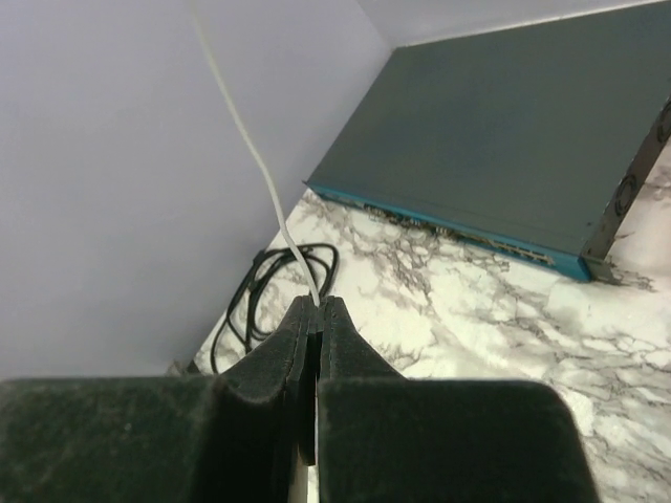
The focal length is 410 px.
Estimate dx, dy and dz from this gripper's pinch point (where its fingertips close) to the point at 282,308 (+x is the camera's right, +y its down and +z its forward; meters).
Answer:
(-0.079, 0.064, 0.480)

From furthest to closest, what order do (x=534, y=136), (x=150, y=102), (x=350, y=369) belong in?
(x=150, y=102), (x=534, y=136), (x=350, y=369)

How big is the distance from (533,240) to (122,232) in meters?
0.585

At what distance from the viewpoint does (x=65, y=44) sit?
544 mm

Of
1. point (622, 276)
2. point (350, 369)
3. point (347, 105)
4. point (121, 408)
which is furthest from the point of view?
point (347, 105)

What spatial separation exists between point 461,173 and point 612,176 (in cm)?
15.2

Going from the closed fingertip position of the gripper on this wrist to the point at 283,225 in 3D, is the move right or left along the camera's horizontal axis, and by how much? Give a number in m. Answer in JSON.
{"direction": "left", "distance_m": 0.089}

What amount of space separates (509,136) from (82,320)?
0.667 metres

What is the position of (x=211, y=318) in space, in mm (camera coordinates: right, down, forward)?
(-237, 120, 769)

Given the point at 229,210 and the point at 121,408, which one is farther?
the point at 229,210

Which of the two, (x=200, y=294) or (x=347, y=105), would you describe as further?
(x=347, y=105)

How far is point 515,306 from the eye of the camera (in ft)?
1.295

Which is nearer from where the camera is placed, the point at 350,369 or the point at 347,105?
the point at 350,369

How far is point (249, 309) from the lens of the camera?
675 mm

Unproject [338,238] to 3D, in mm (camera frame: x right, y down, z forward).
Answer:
(0, -23, 626)

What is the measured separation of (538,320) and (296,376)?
355 mm

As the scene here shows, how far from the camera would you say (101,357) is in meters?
0.680

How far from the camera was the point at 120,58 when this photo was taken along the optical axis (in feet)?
1.908

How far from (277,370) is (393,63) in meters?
0.699

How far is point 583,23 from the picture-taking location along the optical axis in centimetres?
45.3

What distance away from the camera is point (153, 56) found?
1.981 feet

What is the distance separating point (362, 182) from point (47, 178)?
0.442 metres

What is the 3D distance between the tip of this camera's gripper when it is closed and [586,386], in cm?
28.3

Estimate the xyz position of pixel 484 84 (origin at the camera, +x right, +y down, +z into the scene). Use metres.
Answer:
(0.183, -0.212, 0.511)

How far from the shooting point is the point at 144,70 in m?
0.602

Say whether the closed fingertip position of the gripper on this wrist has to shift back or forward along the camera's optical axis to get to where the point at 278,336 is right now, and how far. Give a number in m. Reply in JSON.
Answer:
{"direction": "back", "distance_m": 0.046}

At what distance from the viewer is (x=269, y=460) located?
5.5 cm
